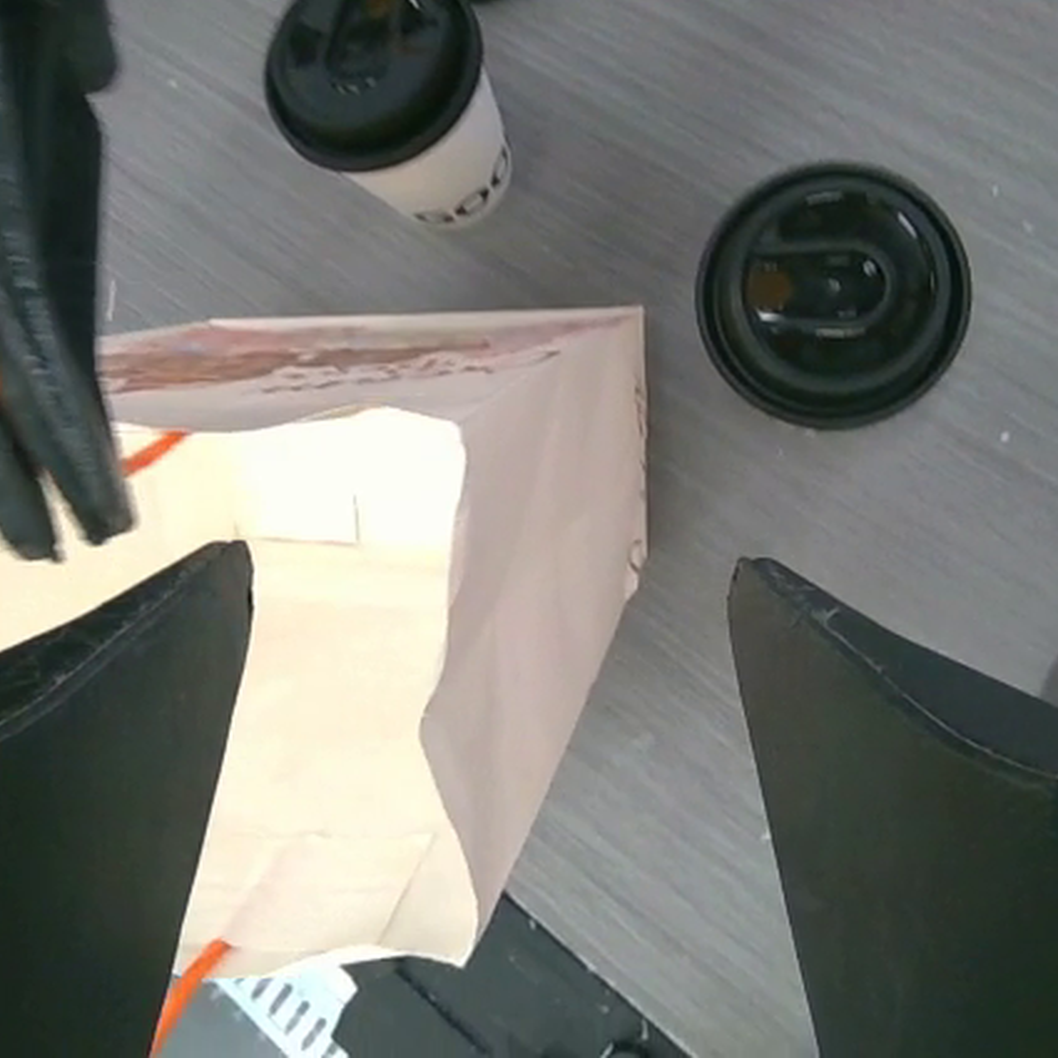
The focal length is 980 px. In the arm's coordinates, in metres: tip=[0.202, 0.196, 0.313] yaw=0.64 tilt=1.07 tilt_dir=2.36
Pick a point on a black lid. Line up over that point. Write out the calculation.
Black lid: pixel (835, 275)
Going straight down, the gripper lands at: (675, 612)
Gap right in the picture ≈ 0.066 m
Gap up in the picture ≈ 0.104 m
Picture right, in the arm's axes = (cos(yaw), sin(yaw)) = (cos(0.64), sin(0.64)) = (0.802, 0.597)
Picture up, in the arm's axes = (-sin(yaw), cos(yaw)) = (-0.597, 0.802)
Move = gap right × picture right + gap up × picture up = 0.066 × (0.802, 0.597) + 0.104 × (-0.597, 0.802) = (-0.009, 0.123) m
New position = tip + move = (0.202, 0.196) + (-0.009, 0.123) = (0.193, 0.319) m
Length of the move = √((-0.009)² + 0.123²) = 0.123 m
Lined up to begin with (within 0.02 m)? 0.123 ≥ 0.02, so no
